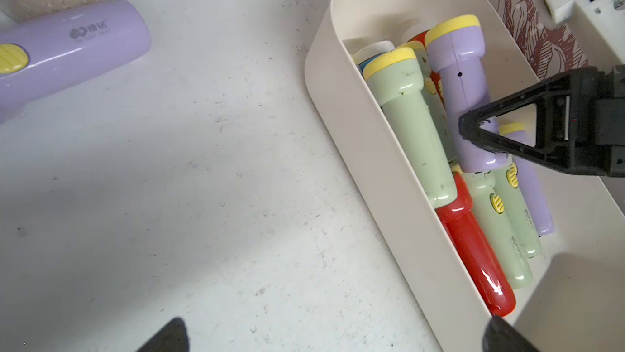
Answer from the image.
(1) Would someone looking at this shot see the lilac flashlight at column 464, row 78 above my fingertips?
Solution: Yes.
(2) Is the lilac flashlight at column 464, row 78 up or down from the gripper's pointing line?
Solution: Move the gripper up.
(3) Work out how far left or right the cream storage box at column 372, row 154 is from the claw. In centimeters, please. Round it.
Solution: 3 centimeters right, more or less.
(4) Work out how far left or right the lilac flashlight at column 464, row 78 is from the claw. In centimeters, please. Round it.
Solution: 11 centimeters right, more or less.
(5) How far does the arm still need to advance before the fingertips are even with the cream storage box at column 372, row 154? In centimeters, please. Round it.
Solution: Something like 15 centimeters.
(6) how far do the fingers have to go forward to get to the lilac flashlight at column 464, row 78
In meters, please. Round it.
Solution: 0.19 meters from the fingertips.
